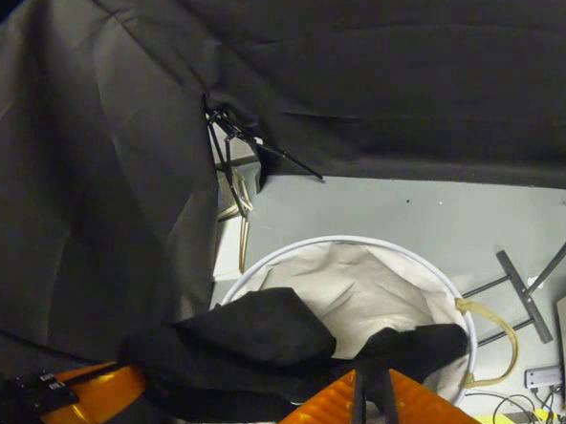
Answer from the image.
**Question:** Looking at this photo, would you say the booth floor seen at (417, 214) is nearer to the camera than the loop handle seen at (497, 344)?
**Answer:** No

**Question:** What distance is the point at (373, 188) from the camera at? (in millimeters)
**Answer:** Roughly 1130 mm

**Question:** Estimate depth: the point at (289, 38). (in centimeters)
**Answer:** Roughly 71.8 cm

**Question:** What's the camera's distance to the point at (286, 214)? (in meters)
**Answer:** Roughly 1.241 m

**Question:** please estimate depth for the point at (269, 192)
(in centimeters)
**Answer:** Roughly 135.3 cm

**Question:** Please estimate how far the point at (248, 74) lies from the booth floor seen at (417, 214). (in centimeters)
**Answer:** Roughly 79.9 cm

